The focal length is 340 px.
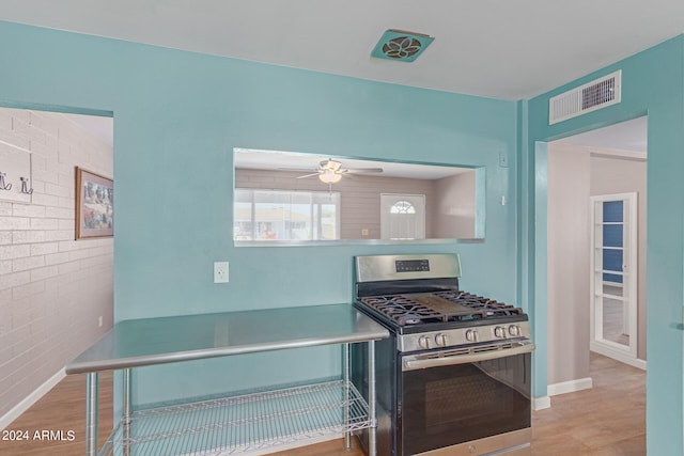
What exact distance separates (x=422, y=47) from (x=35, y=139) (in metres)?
2.88

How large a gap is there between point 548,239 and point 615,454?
1.42 m

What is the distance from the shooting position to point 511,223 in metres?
2.52

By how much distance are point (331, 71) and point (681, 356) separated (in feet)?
7.52

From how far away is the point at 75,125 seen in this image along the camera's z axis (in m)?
3.17

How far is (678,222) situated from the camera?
161 centimetres

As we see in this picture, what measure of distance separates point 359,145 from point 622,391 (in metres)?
2.87

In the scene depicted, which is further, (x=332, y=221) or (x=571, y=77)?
(x=332, y=221)

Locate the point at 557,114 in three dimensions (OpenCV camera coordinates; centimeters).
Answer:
(142, -75, 225)

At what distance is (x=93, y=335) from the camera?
351 centimetres

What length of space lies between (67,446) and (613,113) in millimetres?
3665

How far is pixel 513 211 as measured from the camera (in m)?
2.53

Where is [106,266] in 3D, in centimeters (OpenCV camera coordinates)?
(-264, 43, 383)

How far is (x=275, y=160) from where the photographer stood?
13.9 feet

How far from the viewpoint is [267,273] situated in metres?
1.97

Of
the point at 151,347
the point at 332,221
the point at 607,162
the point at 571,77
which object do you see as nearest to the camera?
the point at 151,347

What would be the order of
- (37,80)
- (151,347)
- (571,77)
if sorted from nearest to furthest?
(151,347), (37,80), (571,77)

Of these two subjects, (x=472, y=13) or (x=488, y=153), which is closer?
(x=472, y=13)

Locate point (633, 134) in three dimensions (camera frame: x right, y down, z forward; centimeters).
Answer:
(219, -71, 257)

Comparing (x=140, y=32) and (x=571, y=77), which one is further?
(x=571, y=77)

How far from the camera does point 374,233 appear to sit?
16.8 ft

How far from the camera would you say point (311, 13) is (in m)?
1.51

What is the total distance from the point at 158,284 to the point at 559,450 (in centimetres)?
247
